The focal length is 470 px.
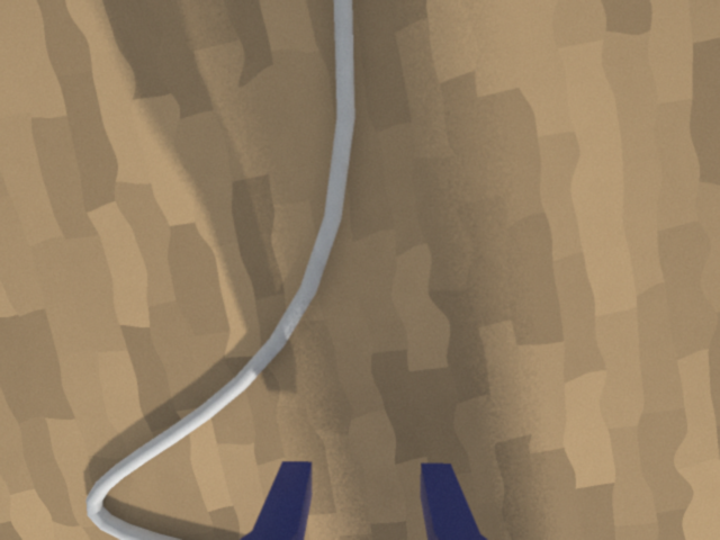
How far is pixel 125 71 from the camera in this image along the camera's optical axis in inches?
5.41

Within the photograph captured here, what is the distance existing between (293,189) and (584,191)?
85mm

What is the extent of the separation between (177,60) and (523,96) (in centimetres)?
10.0

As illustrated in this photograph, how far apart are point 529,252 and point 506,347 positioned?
0.030 metres

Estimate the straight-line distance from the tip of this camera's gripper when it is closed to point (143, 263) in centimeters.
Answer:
9.5

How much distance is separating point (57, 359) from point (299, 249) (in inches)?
3.47

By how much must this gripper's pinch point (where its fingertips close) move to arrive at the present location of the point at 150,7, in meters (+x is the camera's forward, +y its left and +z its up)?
(-0.006, 0.061, 0.137)

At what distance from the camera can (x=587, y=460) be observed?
150 mm

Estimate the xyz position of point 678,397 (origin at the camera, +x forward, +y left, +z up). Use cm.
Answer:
(14.5, -9.8, -3.9)

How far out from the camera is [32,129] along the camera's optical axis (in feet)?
0.465

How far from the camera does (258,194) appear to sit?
14.1 centimetres

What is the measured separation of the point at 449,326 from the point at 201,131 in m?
0.095

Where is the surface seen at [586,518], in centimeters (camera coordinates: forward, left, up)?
(15.3, -7.4, -8.0)

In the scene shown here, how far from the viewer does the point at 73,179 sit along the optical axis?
0.144m

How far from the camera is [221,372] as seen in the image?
0.151 metres

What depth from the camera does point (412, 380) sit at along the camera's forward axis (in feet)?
0.487

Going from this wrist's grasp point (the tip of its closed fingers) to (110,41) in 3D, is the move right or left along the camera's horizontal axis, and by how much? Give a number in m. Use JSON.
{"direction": "left", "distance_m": 0.074}

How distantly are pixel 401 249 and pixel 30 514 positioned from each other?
0.517ft

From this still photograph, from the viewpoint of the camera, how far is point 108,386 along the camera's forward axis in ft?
0.506

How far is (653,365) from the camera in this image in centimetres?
14.4

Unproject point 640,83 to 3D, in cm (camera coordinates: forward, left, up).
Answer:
(13.1, -7.8, 5.2)
